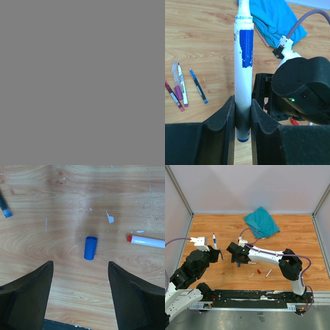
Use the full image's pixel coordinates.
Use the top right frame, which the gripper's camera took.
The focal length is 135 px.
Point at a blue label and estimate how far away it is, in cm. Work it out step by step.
Location: (246, 48)
Edge pixels: (246, 30), (246, 67)
Size in the image = 67 - 30 = 37 px
Actual size ~ 2.7 cm
Distance from the camera = focal length * actual size / size in the image = 135 * 2.7 / 37 = 9.9 cm
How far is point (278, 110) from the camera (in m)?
0.272
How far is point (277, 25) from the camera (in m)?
0.568
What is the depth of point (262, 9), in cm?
55.5
